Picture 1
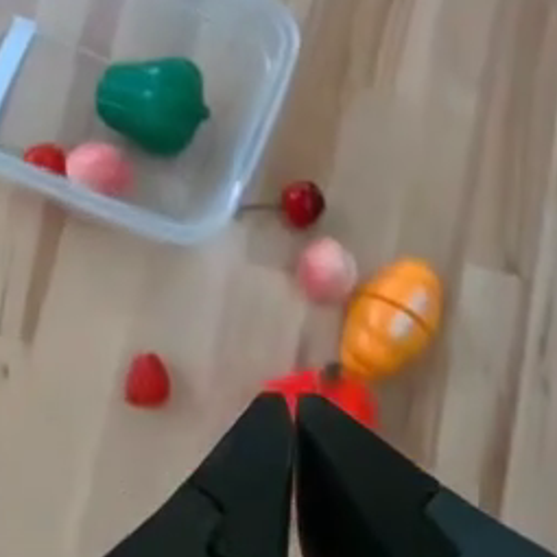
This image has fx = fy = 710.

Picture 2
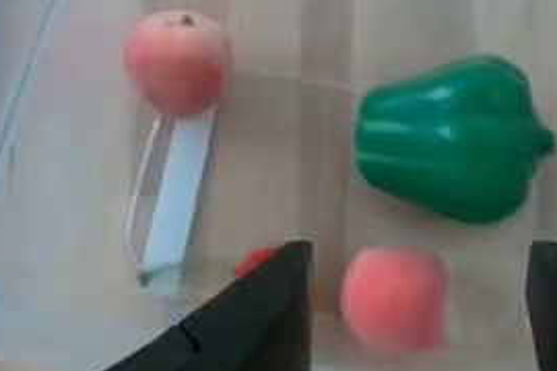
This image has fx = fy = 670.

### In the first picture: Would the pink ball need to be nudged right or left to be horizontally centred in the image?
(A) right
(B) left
A

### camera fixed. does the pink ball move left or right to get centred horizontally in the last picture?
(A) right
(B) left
B

